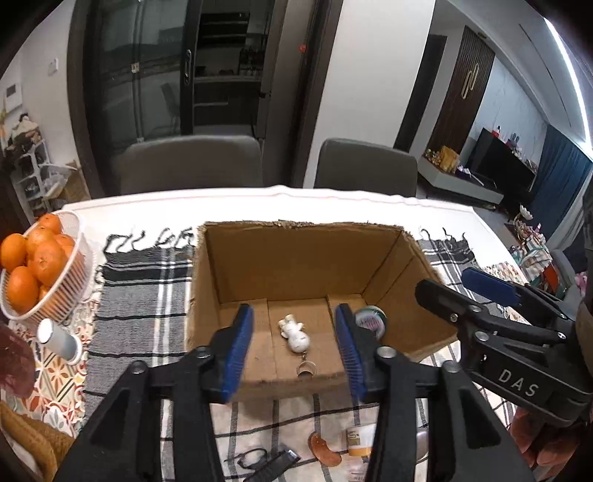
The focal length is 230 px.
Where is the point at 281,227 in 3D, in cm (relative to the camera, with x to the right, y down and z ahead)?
(-1.2, -2.4, 22.1)

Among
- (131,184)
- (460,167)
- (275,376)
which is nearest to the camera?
(275,376)

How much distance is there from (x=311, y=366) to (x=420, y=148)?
293.9 centimetres

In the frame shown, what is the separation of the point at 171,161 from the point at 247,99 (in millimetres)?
2762

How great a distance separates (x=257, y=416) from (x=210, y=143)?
536 millimetres

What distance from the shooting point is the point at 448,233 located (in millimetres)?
549

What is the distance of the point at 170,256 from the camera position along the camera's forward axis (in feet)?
1.152

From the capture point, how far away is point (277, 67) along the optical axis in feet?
3.453

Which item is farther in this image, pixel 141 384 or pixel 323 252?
pixel 323 252

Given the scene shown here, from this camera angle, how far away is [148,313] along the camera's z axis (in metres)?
0.275

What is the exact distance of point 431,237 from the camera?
51.5 centimetres

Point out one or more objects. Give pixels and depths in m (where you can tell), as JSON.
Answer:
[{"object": "small tube", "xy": [358, 441], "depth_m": 0.180}, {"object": "small silver can", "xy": [59, 339]}]

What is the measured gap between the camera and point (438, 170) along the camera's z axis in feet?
6.723

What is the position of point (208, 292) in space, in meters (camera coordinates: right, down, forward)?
(-0.083, 0.039, 0.207)

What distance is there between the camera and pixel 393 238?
0.259 meters

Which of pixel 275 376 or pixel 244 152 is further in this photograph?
pixel 244 152

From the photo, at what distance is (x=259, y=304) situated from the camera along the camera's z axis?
307 millimetres

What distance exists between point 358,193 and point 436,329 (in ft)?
1.483
